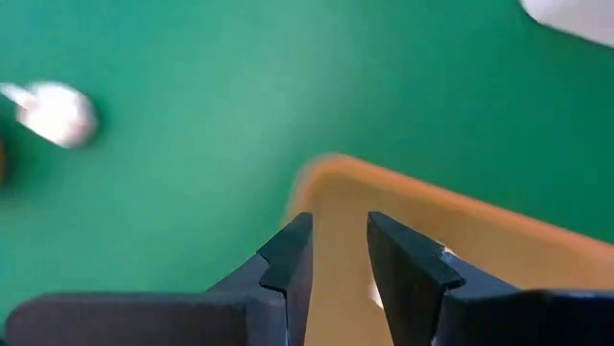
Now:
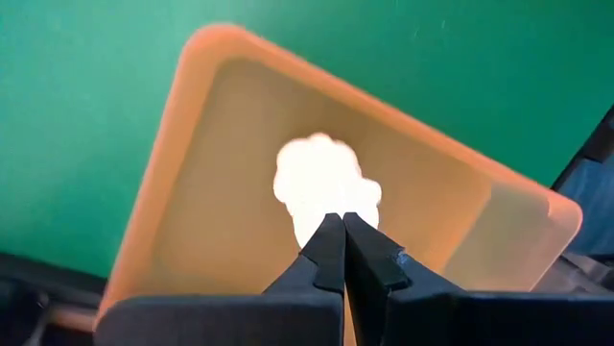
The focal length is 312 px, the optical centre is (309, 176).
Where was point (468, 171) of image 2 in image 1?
[585, 259]
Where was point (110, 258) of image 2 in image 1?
out of view
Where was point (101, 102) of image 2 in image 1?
[216, 237]
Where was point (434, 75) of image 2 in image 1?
[517, 168]
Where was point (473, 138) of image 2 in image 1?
[579, 223]
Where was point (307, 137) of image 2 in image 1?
hidden
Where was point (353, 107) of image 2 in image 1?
[443, 210]
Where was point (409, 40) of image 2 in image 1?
[484, 141]
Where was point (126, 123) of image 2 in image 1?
[236, 253]
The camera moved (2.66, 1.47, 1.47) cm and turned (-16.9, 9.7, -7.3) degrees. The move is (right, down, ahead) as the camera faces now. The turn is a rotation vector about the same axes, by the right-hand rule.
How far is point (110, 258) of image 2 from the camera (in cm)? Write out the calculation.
In image 1: out of view, so can't triangulate
Estimated depth ≈ 22.6 cm
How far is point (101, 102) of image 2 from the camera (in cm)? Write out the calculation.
In image 1: (216, 237)
Lens distortion: small
Without the rotation = (216, 237) rotated by (16.9, -9.7, 7.3) degrees = (154, 129)
Shift in x = 154 - 101 = 53 px
Pixels from centre = 154 - 309 = -155 px
Depth = (focal length · move right - pixels from centre · move ahead) / shift = (312 · 2.66 - (-155) · 1.47) / 53 = (829.92 - (-227.85)) / 53 = 1057.77 / 53 = 20.0 cm
